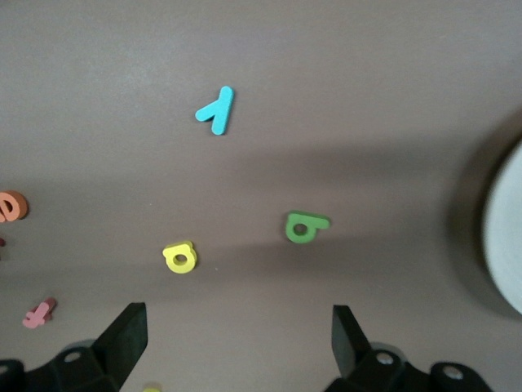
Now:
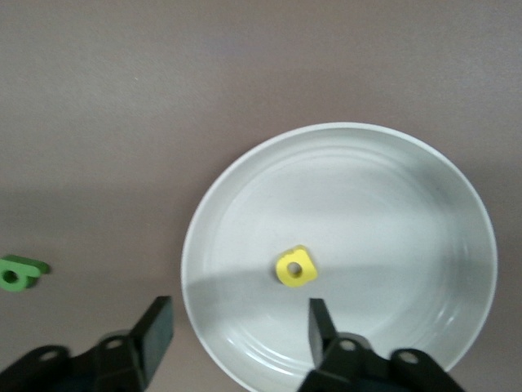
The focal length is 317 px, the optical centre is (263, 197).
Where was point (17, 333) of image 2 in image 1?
[290, 283]
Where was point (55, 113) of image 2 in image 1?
[358, 73]
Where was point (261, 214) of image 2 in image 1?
out of view
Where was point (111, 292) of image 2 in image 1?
[385, 241]
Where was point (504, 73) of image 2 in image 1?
out of view
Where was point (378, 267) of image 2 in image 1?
out of view
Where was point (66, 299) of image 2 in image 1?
[341, 249]
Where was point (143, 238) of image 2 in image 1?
[424, 188]
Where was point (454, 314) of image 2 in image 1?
out of view
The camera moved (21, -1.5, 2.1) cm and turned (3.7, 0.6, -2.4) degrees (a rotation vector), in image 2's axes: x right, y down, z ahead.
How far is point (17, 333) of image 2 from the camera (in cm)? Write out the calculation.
In image 1: (290, 283)
Lens distortion: small
Corrected for the turn = (290, 283) rotated by (-3.7, -0.6, 2.4) degrees = (283, 306)
Parallax in x = 283 - 17 = 266 px
Pixels from centre = 283 - 263 = 20 px
Depth = (focal length · move right - pixels from centre · move ahead) / parallax = (317 · 21 - 20 · 2.1) / 266 = (6657 - 42) / 266 = 6615 / 266 = 24.9 cm
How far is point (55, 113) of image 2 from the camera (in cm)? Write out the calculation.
In image 1: (358, 73)
Lens distortion: small
Corrected for the turn = (358, 73) rotated by (-3.7, -0.6, 2.4) degrees = (357, 100)
Parallax in x = 357 - 55 = 302 px
Pixels from centre = 357 - 263 = 94 px
Depth = (focal length · move right - pixels from centre · move ahead) / parallax = (317 · 21 - 94 · 2.1) / 302 = (6657 - 197.4) / 302 = 6459.6 / 302 = 21.4 cm
